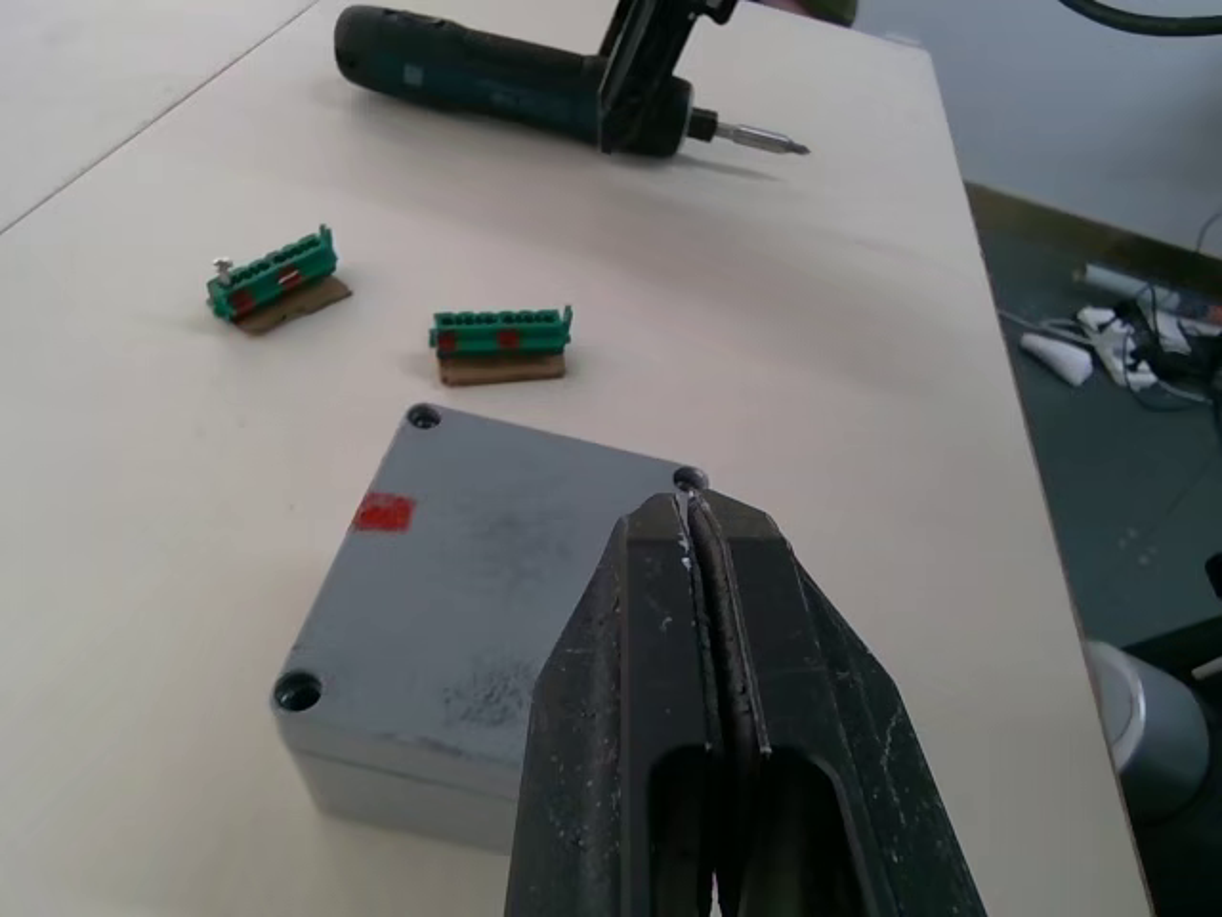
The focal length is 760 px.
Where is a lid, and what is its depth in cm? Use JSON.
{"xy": [506, 575], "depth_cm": 14.2}
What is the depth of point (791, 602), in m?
0.068
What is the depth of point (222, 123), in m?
0.322
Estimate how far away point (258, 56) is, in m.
0.367
